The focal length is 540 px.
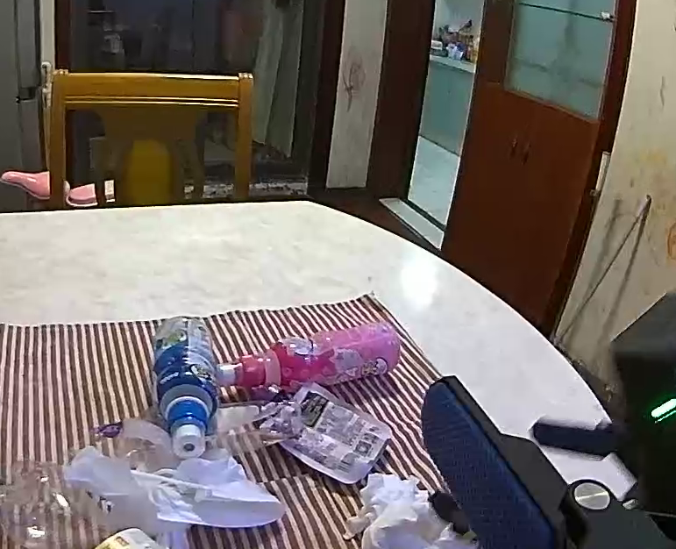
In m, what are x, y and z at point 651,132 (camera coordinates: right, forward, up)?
(1.102, 1.580, 0.433)

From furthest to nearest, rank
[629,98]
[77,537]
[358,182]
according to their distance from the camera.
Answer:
1. [358,182]
2. [629,98]
3. [77,537]

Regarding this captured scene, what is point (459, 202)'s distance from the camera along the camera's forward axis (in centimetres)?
255.9

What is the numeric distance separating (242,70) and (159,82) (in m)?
2.073

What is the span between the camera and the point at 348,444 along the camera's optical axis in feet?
1.439

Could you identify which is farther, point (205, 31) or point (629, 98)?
point (205, 31)

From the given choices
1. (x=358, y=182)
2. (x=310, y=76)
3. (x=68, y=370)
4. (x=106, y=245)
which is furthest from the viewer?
(x=358, y=182)

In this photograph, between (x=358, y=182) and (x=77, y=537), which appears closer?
(x=77, y=537)

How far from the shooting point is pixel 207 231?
789 mm

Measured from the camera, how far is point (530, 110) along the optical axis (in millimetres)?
2090

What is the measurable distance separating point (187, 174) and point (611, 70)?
1.546 metres

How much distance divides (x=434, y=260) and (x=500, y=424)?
0.355 metres

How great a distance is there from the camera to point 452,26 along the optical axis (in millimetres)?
3008

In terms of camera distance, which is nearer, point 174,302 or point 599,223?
point 174,302

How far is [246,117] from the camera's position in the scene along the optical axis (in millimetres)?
1021

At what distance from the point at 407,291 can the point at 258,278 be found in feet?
0.659

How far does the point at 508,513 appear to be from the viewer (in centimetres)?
8.2

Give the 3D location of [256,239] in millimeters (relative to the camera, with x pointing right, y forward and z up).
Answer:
(-121, 795, 51)

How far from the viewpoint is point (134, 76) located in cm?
93.6

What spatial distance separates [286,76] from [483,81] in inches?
48.07

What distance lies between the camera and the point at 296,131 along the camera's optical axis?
313.9cm

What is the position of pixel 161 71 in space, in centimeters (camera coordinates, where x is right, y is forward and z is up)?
(-90.7, 261.7, 108.3)

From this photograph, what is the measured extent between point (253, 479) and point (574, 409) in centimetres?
36.1
